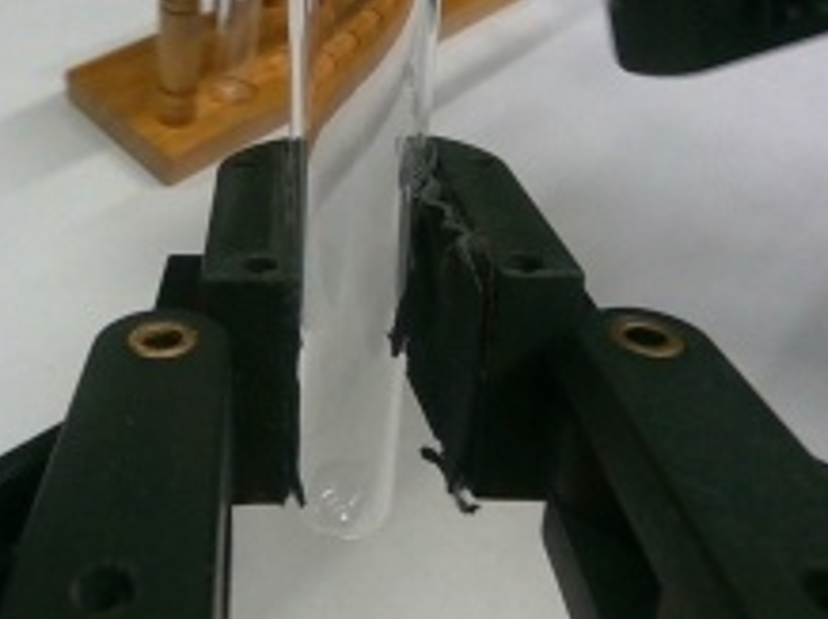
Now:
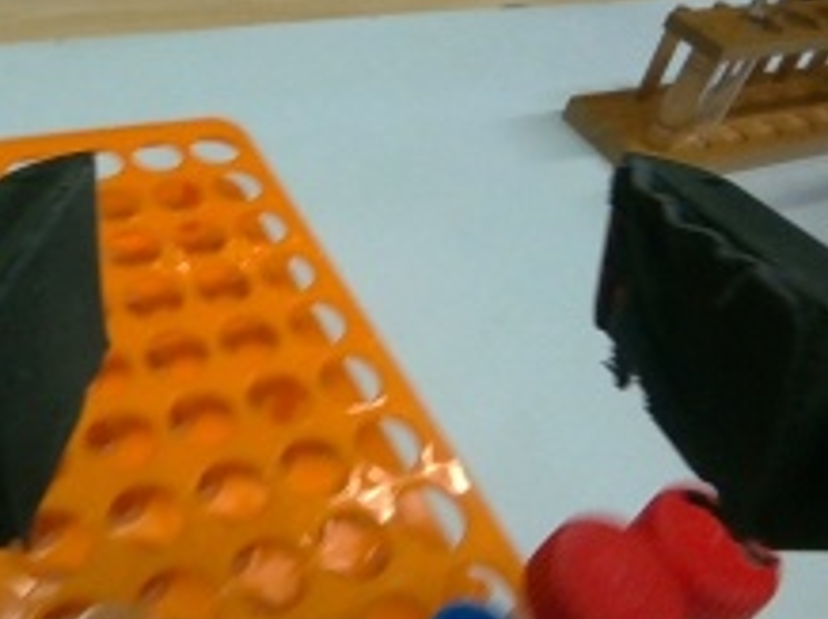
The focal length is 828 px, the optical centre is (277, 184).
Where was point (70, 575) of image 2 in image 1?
out of view
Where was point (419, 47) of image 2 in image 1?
out of view
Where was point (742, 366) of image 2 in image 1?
on the gripper
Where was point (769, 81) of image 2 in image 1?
out of view
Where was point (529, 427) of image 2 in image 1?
out of view
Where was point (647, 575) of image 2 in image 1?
out of view
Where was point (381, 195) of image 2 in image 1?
out of view
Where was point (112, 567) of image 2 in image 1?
out of view
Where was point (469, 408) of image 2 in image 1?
out of view
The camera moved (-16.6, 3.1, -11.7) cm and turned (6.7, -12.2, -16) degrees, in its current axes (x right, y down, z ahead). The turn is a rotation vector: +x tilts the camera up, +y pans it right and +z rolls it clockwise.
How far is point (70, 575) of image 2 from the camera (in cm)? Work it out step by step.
In image 1: out of view, so can't triangulate
Depth by eye ≈ 18.3 cm
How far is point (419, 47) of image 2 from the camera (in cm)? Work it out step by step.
In image 1: out of view, so can't triangulate
Depth by eye ≈ 50.8 cm
